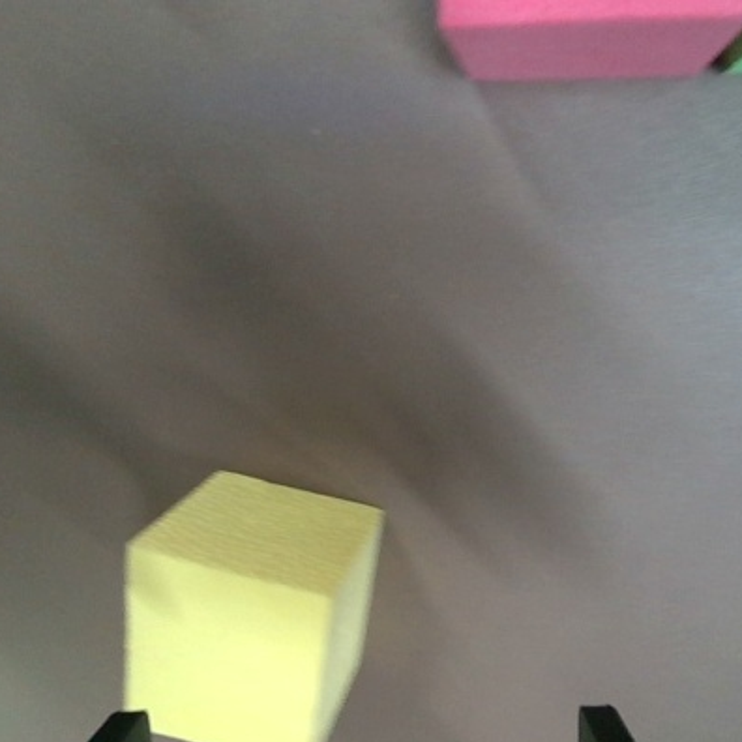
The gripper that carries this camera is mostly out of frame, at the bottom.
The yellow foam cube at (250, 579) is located 5.2 centimetres from the end effector's fingertips.
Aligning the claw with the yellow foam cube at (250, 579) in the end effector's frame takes 3.3 centimetres left and 2.2 centimetres up.
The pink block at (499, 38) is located 15.1 centimetres from the end effector's fingertips.
